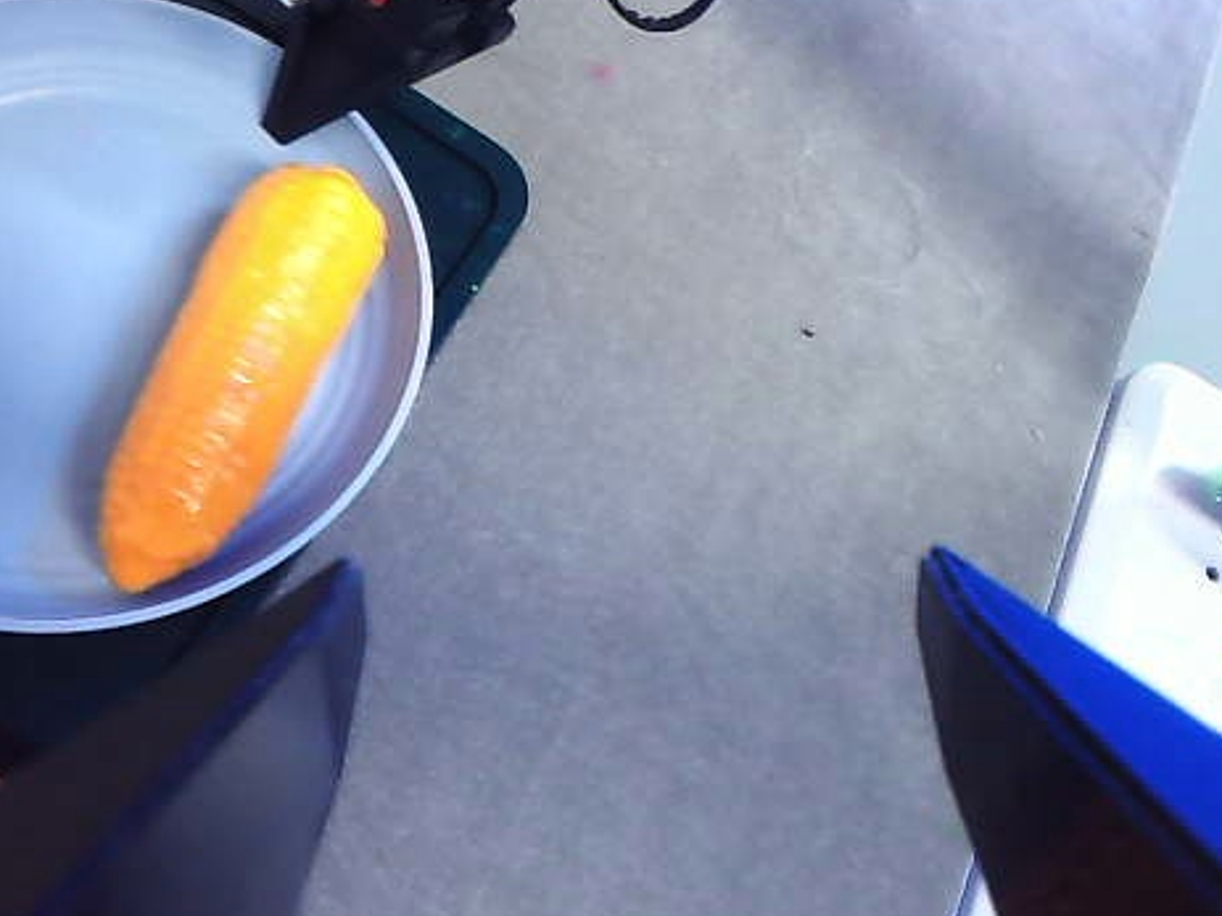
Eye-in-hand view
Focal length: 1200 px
In camera coordinates, the plate at pixel (11, 167) has a depth of 39.4cm.
From the image, the width of the corn at pixel (289, 270) is estimated at 4.4cm.
Looking through the camera, the corn at pixel (289, 270) is about 36.6cm away.
